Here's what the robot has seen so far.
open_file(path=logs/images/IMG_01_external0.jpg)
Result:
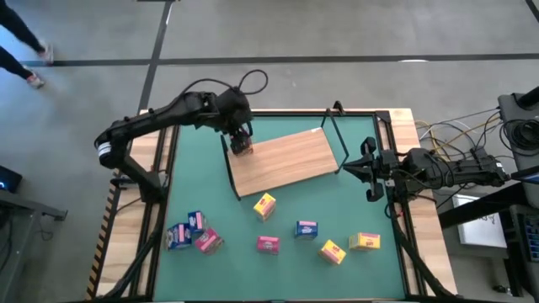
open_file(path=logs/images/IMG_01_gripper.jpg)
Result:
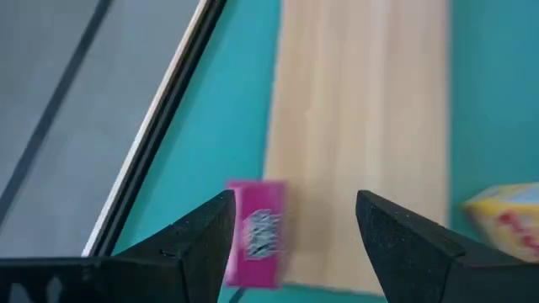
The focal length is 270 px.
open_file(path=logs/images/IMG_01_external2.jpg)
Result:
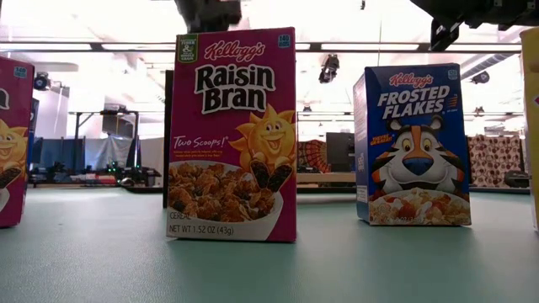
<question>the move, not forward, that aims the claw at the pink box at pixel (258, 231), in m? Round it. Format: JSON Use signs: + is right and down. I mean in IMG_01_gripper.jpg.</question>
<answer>{"right_m": -0.02, "down_m": 0.05}</answer>
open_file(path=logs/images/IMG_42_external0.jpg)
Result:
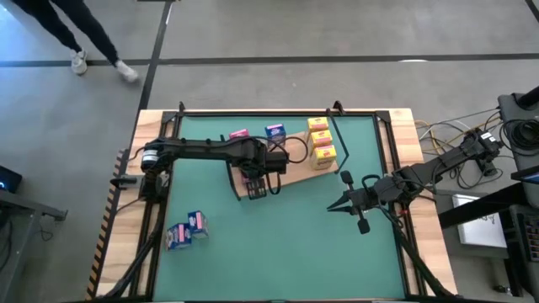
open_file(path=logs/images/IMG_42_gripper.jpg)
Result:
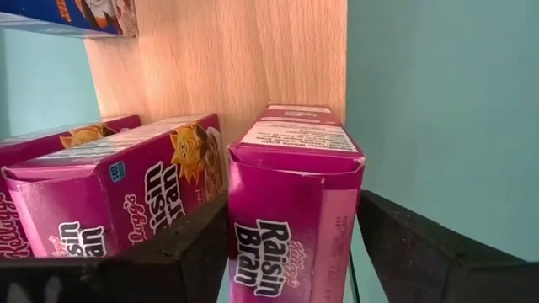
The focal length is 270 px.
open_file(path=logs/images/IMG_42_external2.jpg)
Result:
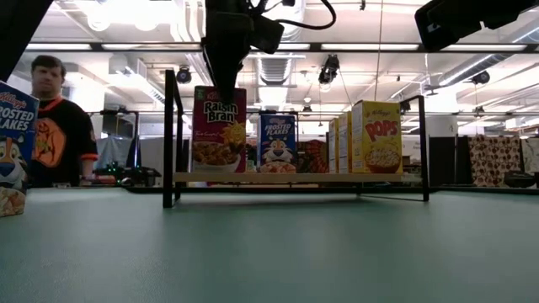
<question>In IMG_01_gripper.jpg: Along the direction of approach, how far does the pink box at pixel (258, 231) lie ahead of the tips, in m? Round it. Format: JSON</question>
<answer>{"estimate_m": 0.06}</answer>
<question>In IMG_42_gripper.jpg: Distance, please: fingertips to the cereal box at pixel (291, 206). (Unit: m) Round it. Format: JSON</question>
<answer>{"estimate_m": 0.03}</answer>
